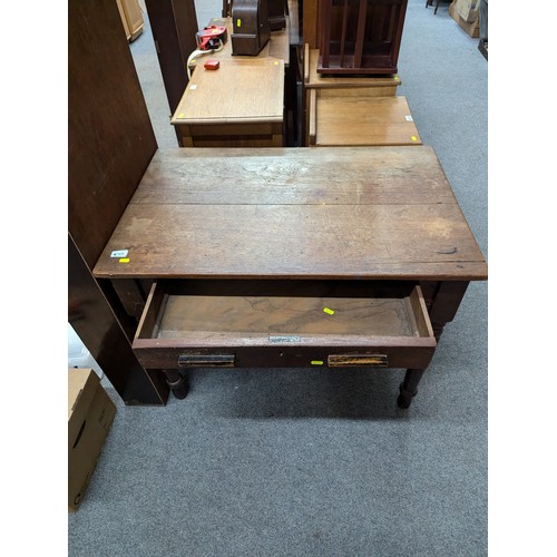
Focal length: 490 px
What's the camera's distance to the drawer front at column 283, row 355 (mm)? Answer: From the viewpoint of this photo, the drawer front at column 283, row 355 is 1219 millimetres away.
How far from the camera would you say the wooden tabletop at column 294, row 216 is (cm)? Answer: The z-distance from the camera to the wooden tabletop at column 294, row 216 is 132.6 centimetres.
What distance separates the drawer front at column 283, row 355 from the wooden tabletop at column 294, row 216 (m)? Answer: The actual distance between the drawer front at column 283, row 355 and the wooden tabletop at column 294, row 216 is close to 0.373 metres.
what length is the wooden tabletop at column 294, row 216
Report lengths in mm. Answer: The estimate for the length of the wooden tabletop at column 294, row 216 is 912 millimetres.
